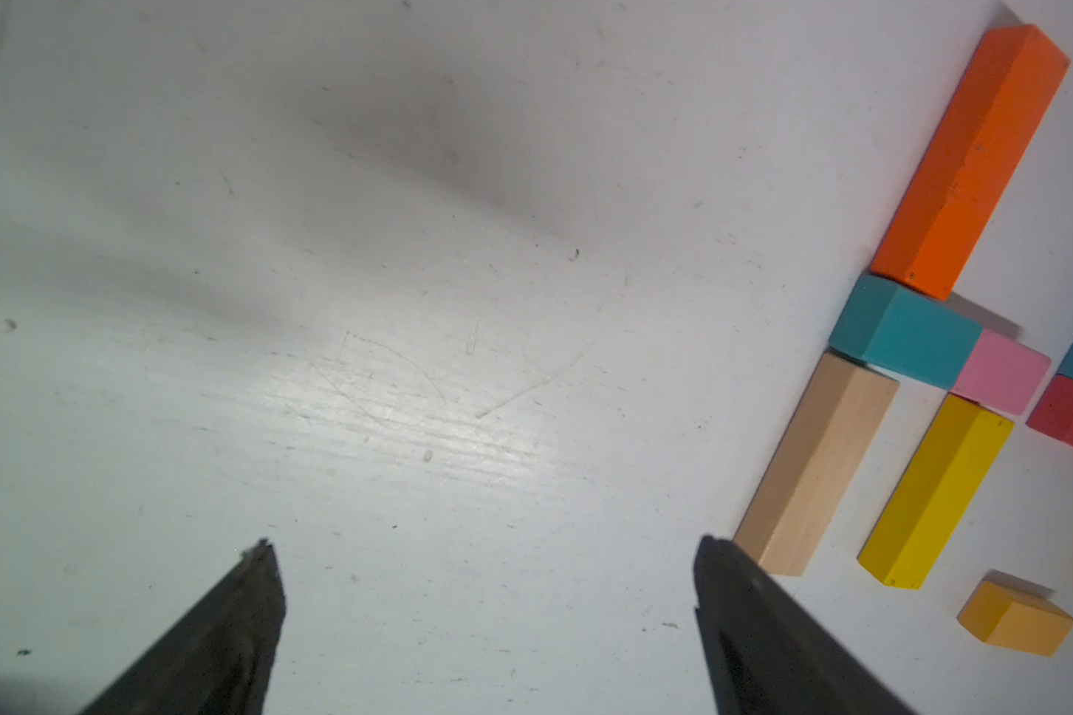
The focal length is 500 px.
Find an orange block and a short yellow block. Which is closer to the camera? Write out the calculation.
Orange block: pixel (1015, 74), depth ≈ 16.7 cm
Short yellow block: pixel (965, 437), depth ≈ 22.0 cm
Depths: 16.7 < 22.0
Closer to the camera: orange block
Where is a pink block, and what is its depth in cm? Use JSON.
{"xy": [1000, 379], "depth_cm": 21.3}
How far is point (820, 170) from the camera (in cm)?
17.0
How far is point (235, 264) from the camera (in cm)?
12.8
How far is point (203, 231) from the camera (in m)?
0.12
